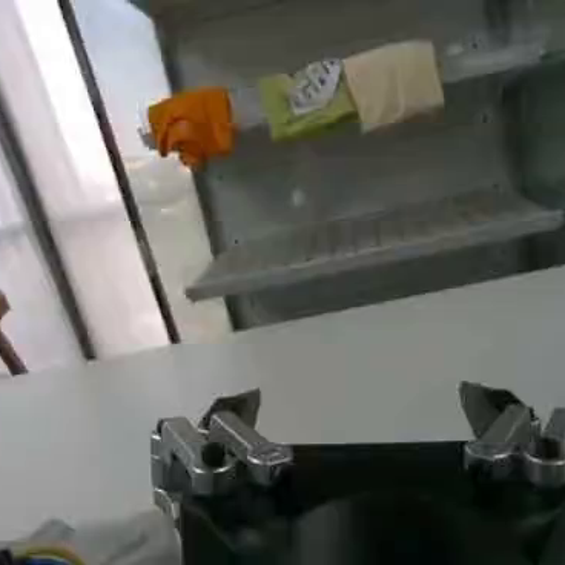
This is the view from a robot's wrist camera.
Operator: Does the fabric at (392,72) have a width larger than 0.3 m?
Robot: No.
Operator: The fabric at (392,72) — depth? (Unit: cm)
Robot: Approx. 108.0 cm.
